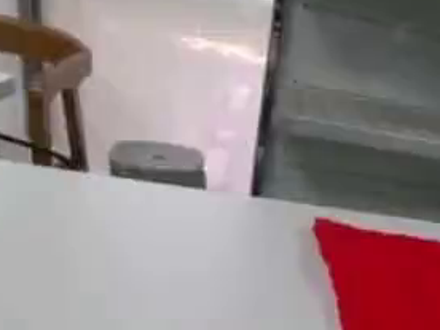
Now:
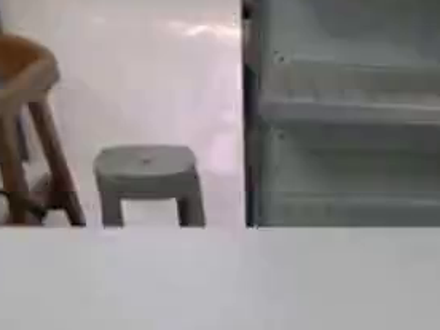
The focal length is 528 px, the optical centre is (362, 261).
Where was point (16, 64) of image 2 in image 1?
[55, 55]
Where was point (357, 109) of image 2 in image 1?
[359, 133]
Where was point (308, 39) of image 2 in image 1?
[322, 67]
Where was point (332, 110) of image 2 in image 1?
[337, 131]
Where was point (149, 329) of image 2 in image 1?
[204, 246]
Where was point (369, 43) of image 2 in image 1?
[375, 79]
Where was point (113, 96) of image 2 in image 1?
[135, 96]
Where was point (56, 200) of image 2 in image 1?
hidden
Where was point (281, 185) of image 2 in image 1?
[280, 195]
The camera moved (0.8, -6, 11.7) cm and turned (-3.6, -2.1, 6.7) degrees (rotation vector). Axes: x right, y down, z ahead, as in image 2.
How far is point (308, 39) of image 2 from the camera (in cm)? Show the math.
In image 1: (322, 67)
Lens distortion: small
Without the rotation = (322, 67) rotated by (3.6, 2.1, -6.7) degrees = (316, 34)
Shift in x = 316 - 308 = 8 px, too small to triangulate
Estimated depth ≈ 132.8 cm
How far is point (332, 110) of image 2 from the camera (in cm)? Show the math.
In image 1: (337, 131)
Lens distortion: small
Without the rotation = (337, 131) rotated by (3.6, 2.1, -6.7) degrees = (339, 98)
Shift in y = 98 - 110 = -12 px
Pixels from centre = 98 - 261 = -163 px
Depth = (focal length · move down - pixels from centre · move ahead) / shift = (528 · (-6) - (-163) · 11.7) / (-12) = (-3168 - (-1907.1)) / (-12) = -1260.9 / (-12) = 105.1 cm
